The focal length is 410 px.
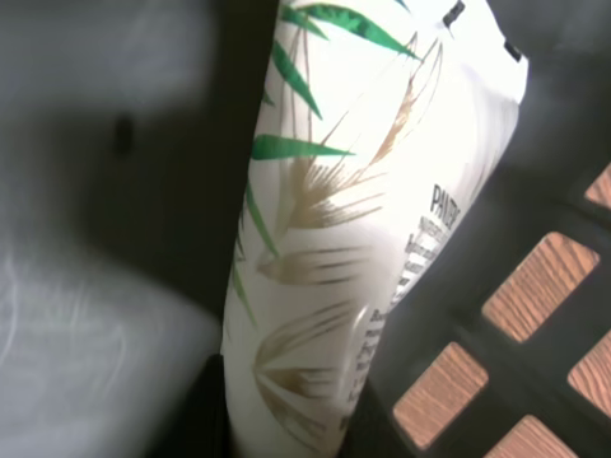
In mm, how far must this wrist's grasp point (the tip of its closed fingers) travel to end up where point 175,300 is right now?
28

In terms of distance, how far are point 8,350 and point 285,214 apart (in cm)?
7.4

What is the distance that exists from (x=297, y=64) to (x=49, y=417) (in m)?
0.10

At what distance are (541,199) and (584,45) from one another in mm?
39

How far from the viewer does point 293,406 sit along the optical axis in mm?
64

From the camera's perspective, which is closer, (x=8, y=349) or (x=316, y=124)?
(x=316, y=124)

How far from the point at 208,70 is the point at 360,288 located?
5.1cm

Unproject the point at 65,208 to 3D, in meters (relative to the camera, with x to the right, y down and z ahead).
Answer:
(-0.049, -0.004, 0.080)

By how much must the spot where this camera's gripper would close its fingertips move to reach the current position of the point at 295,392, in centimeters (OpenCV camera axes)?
(0.8, -0.9, -3.0)

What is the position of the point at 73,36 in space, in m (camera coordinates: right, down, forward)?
(-0.041, -0.034, 0.069)

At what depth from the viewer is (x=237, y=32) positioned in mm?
80

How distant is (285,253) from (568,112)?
0.276 feet

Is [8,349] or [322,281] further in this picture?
[8,349]

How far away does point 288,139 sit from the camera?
63 mm

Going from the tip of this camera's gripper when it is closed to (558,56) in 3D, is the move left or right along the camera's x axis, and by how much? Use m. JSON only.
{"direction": "right", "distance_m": 0.071}

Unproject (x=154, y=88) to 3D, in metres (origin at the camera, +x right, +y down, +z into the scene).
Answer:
(-0.029, -0.027, 0.078)

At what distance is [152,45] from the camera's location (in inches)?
2.94

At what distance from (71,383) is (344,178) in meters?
0.08

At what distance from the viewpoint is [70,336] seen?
91 millimetres

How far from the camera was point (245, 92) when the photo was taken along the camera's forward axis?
3.32 inches

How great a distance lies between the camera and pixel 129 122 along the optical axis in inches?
3.08

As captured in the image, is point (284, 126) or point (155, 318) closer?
point (284, 126)

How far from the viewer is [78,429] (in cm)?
10.1

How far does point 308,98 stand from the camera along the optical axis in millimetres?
63
